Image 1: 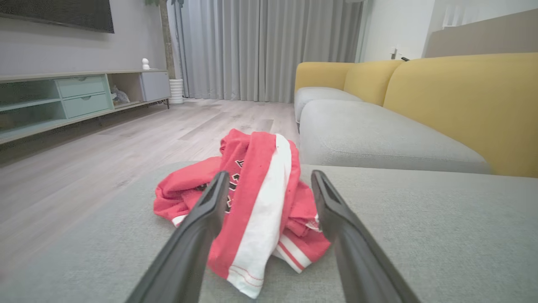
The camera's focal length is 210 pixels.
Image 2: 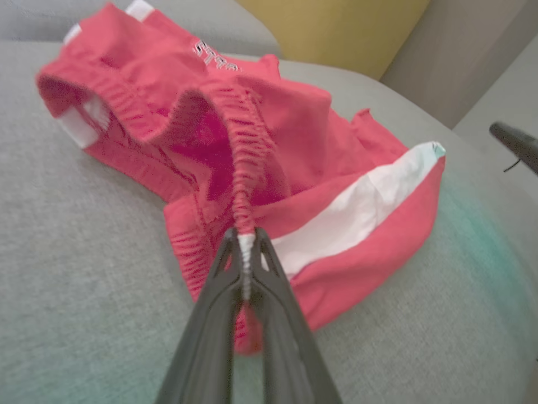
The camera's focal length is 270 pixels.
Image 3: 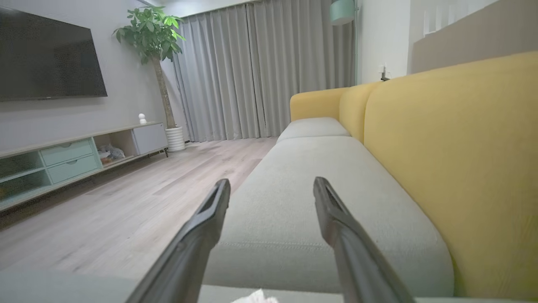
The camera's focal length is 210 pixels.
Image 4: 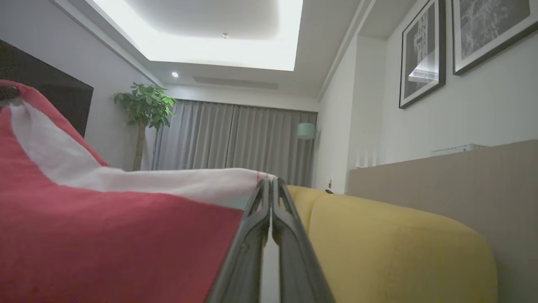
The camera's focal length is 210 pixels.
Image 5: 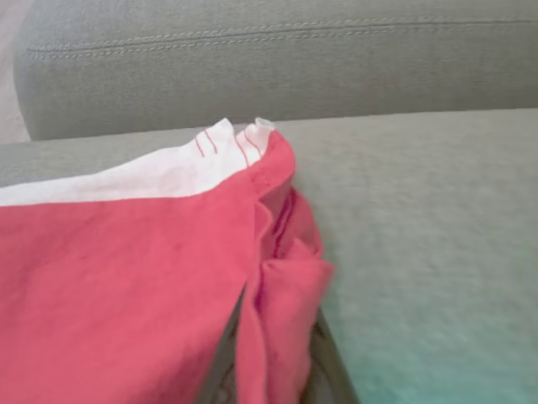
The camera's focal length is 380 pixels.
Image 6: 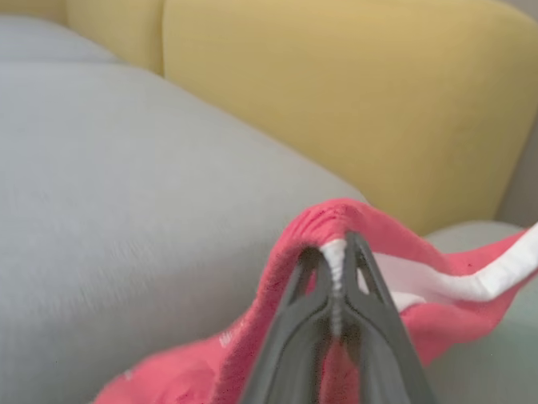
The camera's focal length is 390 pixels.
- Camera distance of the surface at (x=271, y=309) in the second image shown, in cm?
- About 7.0 cm.
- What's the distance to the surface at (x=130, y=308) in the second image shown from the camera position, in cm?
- Its depth is about 10.8 cm.
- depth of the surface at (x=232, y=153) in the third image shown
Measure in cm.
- Around 268.7 cm.
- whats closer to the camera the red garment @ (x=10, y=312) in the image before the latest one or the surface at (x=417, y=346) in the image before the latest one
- It looks like the surface at (x=417, y=346) in the image before the latest one is nearer.
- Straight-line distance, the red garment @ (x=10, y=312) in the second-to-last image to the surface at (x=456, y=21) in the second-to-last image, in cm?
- Around 33.0 cm, point to point.
